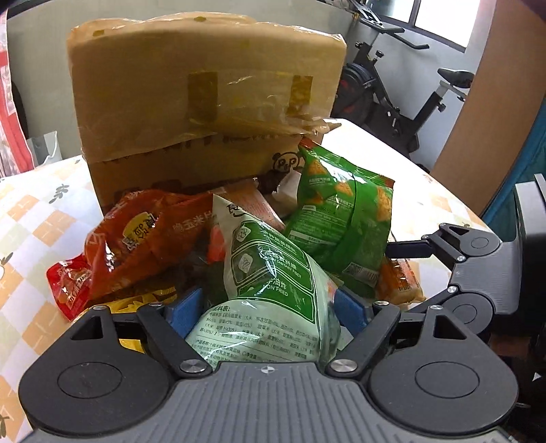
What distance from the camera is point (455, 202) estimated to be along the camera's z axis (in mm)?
396

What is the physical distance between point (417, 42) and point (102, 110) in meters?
1.892

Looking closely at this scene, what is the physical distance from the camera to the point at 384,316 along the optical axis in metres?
0.086

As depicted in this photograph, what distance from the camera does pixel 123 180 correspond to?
0.663 feet

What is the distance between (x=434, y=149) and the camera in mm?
1323

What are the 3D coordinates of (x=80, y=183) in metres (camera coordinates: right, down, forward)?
(-0.273, -0.068, 0.289)

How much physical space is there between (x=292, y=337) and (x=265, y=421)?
5.9cm

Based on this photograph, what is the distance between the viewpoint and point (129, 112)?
0.536 ft

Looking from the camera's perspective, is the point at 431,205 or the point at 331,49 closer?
the point at 331,49

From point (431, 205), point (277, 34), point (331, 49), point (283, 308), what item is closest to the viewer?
point (283, 308)

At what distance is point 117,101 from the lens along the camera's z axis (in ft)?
0.498

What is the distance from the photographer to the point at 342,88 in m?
1.513

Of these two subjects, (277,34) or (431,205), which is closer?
(277,34)

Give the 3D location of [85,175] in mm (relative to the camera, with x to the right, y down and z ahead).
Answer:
(-277, -83, 303)

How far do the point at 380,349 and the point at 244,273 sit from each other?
7.0 cm

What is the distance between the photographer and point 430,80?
47.44 inches

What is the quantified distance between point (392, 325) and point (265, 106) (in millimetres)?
208
